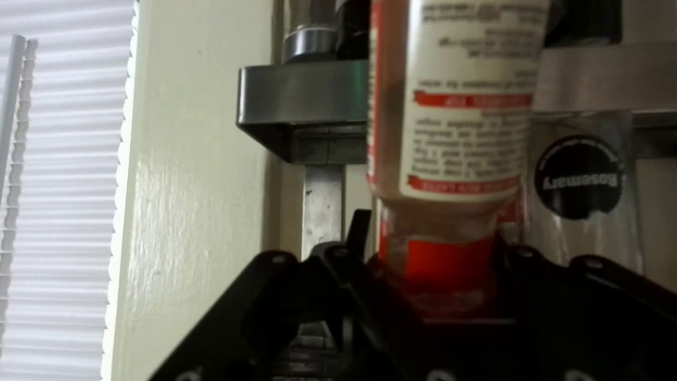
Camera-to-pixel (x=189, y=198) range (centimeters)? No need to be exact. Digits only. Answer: 23
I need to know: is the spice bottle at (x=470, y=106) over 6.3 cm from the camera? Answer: Yes.
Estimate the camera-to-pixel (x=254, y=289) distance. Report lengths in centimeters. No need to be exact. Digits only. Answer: 11
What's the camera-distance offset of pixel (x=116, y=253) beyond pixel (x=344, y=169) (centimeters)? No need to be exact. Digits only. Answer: 11
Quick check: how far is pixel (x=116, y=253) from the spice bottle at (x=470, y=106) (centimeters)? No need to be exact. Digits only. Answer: 35
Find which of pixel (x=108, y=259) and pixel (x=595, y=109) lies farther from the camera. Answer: pixel (x=108, y=259)
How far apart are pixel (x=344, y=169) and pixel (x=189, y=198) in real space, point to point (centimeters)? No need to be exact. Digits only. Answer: 9
